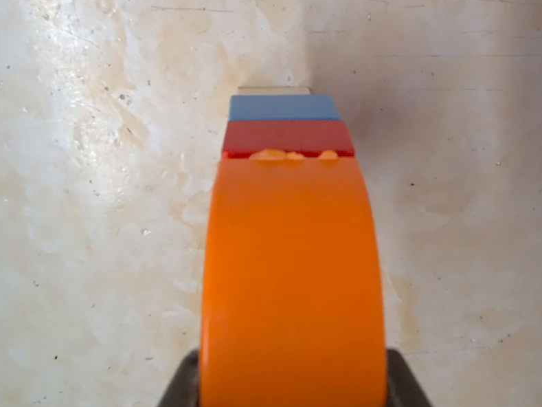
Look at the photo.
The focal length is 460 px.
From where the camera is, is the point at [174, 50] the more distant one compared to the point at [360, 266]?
yes
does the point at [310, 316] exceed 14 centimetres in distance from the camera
no
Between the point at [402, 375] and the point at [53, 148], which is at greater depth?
the point at [53, 148]
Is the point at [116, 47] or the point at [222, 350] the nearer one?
the point at [222, 350]
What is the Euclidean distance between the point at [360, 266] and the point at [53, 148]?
16.4 centimetres
